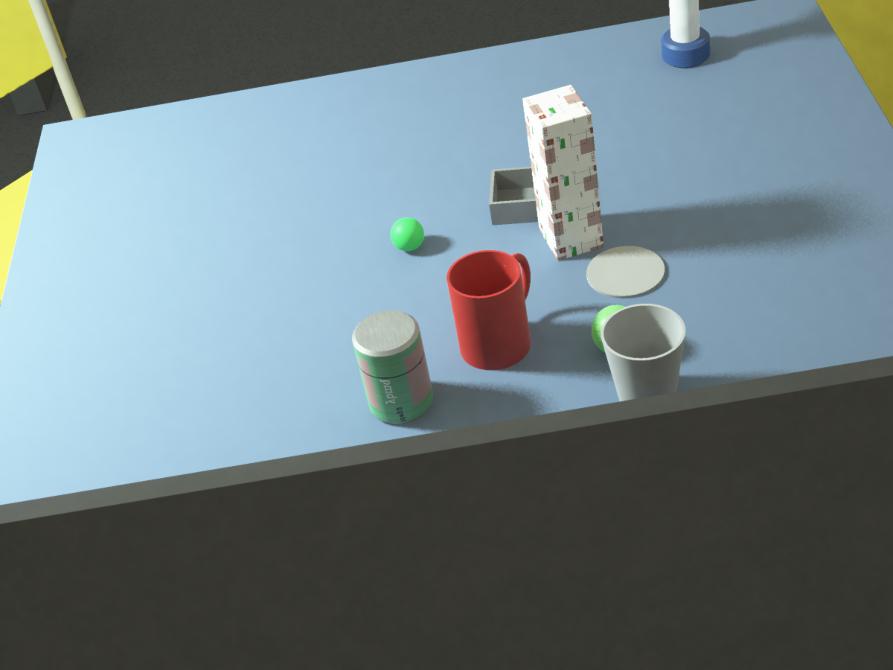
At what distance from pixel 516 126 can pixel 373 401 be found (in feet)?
1.917

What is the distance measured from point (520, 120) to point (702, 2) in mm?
2024

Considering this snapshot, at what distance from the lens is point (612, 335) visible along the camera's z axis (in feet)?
4.943

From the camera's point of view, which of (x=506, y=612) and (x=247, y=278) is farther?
(x=247, y=278)

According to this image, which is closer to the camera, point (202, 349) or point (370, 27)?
point (202, 349)

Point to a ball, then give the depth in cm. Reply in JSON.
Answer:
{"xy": [407, 234], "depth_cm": 175.9}

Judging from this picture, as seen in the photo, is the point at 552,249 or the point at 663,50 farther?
the point at 663,50

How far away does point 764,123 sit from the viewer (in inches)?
74.20

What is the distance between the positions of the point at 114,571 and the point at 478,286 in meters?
0.637

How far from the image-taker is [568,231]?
5.599 feet

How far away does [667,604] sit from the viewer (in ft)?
3.964

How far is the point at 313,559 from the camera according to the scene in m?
1.128

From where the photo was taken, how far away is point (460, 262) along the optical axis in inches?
62.45

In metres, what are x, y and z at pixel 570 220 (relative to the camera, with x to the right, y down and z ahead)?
(0.150, -0.139, 1.697)

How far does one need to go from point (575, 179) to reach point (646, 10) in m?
2.308

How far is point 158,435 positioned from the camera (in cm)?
160.2

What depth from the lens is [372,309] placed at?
1.714 meters

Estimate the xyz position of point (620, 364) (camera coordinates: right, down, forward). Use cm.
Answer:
(18.1, 3.1, 146.1)

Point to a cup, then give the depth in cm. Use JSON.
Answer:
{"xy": [644, 341], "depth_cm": 152.9}
